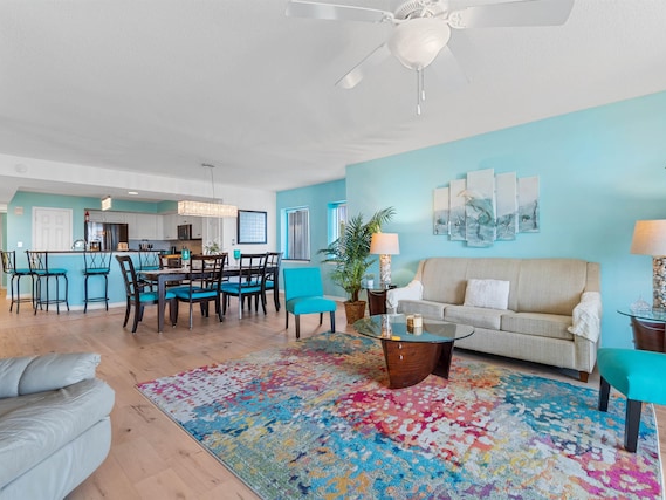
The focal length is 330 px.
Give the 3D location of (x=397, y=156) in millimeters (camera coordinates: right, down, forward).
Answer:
(1015, -1465, 5203)

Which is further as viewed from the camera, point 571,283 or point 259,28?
point 571,283

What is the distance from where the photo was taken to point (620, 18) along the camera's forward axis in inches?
80.9

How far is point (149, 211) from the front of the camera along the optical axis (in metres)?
9.64

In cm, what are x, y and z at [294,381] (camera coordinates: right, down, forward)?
(-32, 110, 283)

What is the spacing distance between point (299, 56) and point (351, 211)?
3.45m

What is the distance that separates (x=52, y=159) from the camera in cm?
536

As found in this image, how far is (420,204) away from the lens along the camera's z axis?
16.1 feet

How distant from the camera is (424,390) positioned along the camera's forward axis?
2609 millimetres

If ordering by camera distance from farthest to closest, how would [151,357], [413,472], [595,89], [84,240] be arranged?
[84,240]
[151,357]
[595,89]
[413,472]

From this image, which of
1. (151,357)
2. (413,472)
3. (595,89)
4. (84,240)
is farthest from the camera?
(84,240)

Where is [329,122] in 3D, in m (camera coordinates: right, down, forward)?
(-0.04, -1.49, 3.90)

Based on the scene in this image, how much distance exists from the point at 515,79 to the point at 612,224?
1827 millimetres

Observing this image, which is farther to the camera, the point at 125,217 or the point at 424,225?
the point at 125,217

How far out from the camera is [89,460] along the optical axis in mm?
1591

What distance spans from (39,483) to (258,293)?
4.20 m

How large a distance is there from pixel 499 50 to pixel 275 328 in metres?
3.96

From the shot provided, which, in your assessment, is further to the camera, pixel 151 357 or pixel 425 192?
pixel 425 192

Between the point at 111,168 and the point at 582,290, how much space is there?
712 cm

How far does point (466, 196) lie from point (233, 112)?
118 inches

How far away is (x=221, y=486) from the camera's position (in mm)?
1640

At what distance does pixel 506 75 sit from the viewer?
280 centimetres

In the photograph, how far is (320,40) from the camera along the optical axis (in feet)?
7.71
